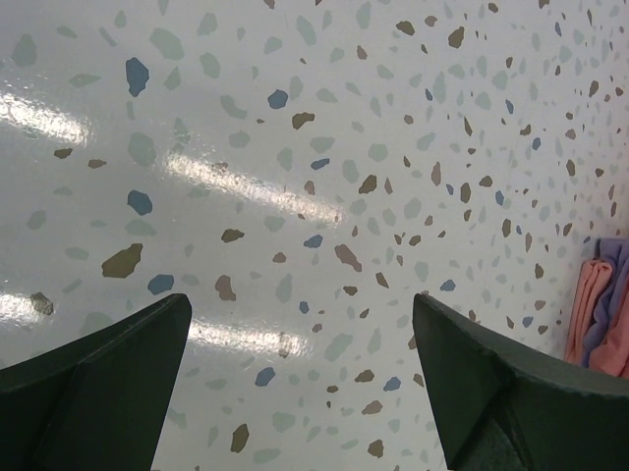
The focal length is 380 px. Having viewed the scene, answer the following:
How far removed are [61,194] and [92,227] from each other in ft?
0.076

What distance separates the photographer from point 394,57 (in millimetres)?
308

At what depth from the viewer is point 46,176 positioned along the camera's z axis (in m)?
0.205

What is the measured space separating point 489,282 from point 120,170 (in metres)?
0.340

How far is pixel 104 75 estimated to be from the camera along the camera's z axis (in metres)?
0.214

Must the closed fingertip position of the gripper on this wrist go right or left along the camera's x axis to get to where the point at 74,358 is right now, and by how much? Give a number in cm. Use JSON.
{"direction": "left", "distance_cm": 4.7}

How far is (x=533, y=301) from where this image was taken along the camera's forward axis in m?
0.421

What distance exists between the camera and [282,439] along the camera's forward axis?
0.934ft

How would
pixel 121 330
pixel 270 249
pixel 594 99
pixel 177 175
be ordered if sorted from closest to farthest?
pixel 121 330
pixel 177 175
pixel 270 249
pixel 594 99

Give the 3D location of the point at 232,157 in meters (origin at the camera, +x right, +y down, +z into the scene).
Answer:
(-0.058, -0.053, 0.252)

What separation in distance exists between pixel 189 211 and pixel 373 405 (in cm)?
22.1

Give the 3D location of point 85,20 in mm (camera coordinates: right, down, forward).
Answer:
(-129, -120, 208)

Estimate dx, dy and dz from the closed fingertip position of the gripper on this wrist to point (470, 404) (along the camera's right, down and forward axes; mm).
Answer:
(45, 16, -55)

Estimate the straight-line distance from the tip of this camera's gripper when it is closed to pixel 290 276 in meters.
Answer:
0.131

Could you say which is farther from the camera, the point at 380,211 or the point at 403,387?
the point at 403,387

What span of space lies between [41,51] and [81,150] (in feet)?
0.173

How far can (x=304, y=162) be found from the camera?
0.277 meters

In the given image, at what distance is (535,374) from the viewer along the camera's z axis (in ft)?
0.237

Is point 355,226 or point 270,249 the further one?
point 355,226

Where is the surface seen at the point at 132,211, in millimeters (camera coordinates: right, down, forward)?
(-112, -16, 226)

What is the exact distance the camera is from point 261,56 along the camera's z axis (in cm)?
25.6

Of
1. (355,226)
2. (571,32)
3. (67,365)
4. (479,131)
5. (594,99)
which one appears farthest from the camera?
(594,99)

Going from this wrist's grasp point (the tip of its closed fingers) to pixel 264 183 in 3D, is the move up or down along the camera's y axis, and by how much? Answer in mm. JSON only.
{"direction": "up", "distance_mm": 63}

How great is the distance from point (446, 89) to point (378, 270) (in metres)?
0.172

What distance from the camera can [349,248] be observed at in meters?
0.301

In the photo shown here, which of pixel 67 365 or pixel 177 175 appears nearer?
pixel 67 365

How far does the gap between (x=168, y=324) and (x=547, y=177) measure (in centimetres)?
42.9
